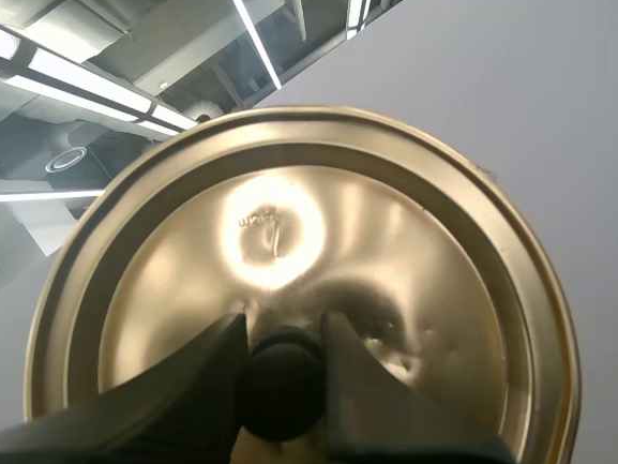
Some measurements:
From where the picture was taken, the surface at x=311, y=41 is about 2946 mm away.
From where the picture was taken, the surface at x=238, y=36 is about 2567 mm away.
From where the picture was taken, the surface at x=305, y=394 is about 115 mm away.
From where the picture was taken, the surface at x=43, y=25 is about 1893 mm away.
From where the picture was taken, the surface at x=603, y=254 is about 359 mm away.
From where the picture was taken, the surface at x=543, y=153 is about 360 mm away.
